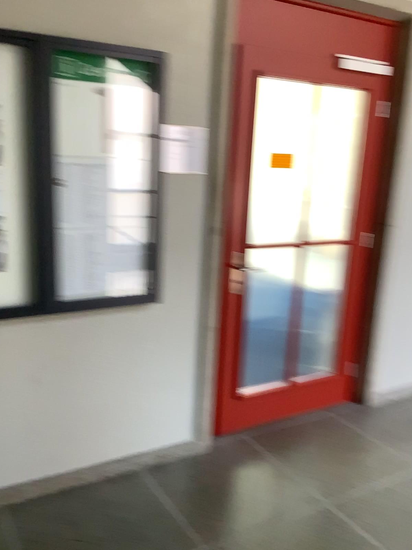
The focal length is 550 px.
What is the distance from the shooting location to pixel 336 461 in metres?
2.93

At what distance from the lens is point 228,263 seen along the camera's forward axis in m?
2.84

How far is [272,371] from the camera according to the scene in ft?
11.2

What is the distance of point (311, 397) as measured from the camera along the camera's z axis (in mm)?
3465

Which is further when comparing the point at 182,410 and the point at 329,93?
the point at 329,93

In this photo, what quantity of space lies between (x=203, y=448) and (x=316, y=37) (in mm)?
2288

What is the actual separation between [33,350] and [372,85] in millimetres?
2416

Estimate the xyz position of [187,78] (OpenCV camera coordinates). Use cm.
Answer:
(-9, -92, 256)

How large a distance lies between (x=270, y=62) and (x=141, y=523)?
2.25 metres

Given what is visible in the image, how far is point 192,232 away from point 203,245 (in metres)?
0.09

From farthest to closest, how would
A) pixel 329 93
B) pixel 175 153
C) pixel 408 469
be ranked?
1. pixel 329 93
2. pixel 408 469
3. pixel 175 153

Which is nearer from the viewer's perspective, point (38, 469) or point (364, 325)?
point (38, 469)

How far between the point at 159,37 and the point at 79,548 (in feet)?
7.22

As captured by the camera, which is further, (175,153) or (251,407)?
(251,407)

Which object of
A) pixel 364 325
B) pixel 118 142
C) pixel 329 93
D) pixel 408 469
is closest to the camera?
pixel 118 142

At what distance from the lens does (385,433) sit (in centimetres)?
330

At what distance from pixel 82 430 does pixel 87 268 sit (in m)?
0.80

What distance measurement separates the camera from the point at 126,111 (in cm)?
239

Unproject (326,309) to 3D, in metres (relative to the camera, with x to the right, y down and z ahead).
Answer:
(0.80, 0.23, 3.60)

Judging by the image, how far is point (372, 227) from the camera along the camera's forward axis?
3.52 meters

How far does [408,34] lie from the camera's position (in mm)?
3189

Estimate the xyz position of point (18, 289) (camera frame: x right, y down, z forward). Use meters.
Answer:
(-0.79, 0.06, 2.28)

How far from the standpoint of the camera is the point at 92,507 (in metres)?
2.45
